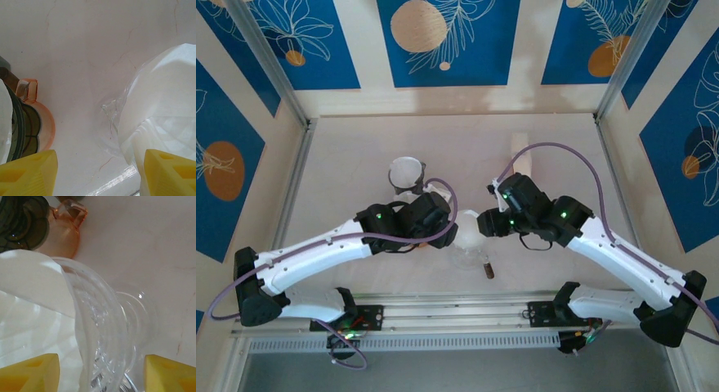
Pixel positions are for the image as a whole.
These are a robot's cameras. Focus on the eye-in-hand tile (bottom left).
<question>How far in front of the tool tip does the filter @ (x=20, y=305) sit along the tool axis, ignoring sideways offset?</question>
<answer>Around 0.057 metres forward.</answer>
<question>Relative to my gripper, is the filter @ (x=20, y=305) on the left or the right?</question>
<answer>It's left for the filter @ (x=20, y=305).</answer>
